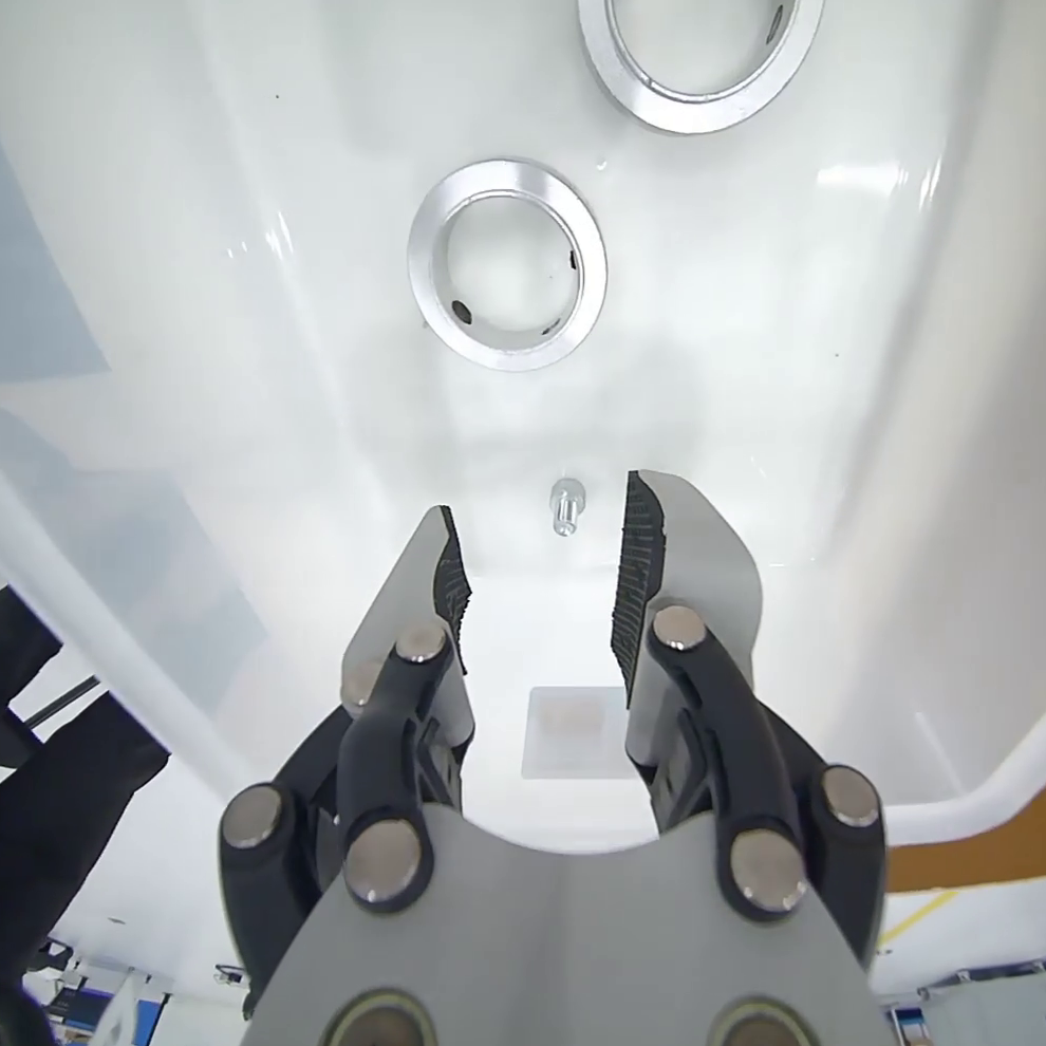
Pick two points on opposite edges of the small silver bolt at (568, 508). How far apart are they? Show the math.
Real size ~ 2.0 cm
Edge pixels: (568, 478), (568, 536)
Size in pixels = 536 - 478 = 58 px
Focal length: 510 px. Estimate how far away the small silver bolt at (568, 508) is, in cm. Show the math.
Distance = focal length * real size / size in pixels = 510 * 2.0 / 58 = 17.6 cm
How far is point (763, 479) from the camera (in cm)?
17.8
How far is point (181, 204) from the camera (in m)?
0.122
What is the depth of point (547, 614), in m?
0.223
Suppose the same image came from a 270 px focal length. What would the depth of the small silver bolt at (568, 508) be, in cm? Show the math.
Distance = focal length * real size / size in pixels = 270 * 2.0 / 58 = 9.3 cm
